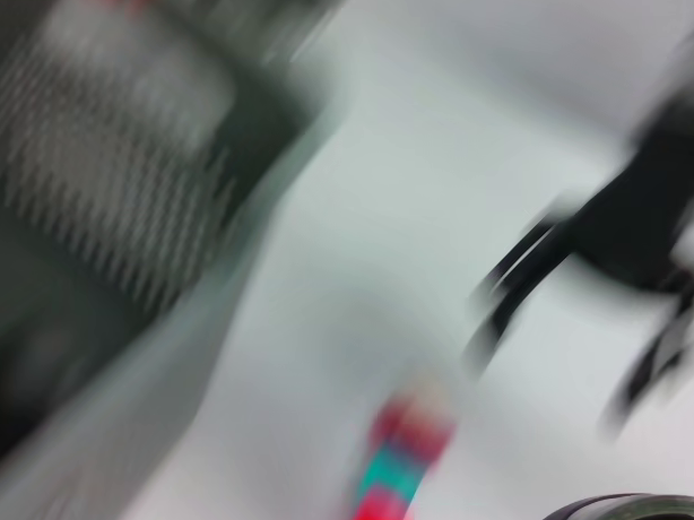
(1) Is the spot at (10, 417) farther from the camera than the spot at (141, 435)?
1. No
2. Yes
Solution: 2
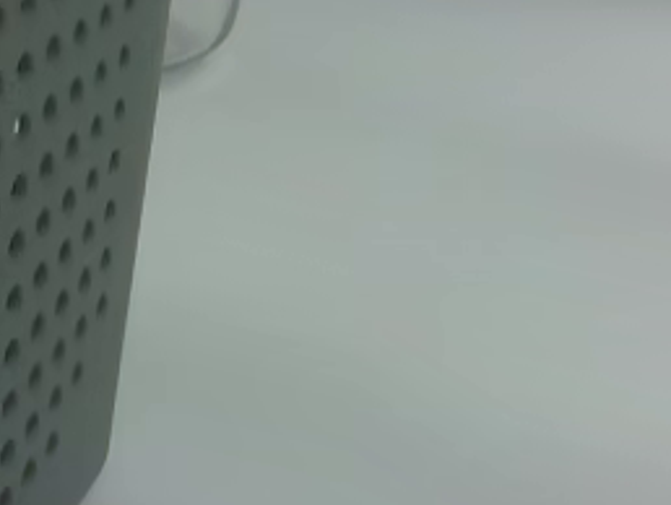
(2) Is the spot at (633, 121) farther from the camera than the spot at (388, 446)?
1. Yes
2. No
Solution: 1
